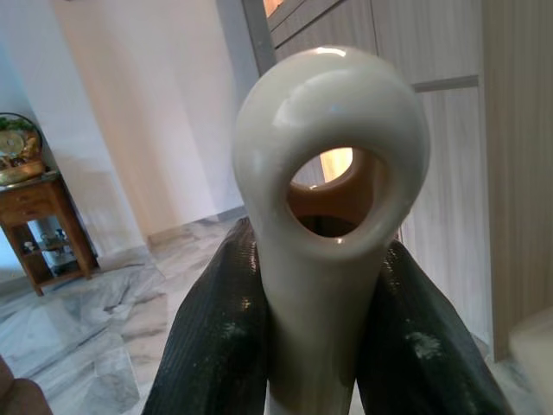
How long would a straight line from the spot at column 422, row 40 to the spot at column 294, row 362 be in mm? About 944 mm
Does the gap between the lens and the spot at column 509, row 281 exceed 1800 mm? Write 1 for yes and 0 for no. 0
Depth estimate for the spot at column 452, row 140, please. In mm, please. About 846 mm
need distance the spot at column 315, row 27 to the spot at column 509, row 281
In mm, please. About 1087 mm
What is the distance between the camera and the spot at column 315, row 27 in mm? About 1338 mm
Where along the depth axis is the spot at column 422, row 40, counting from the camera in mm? About 836 mm
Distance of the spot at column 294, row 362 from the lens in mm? About 69 mm
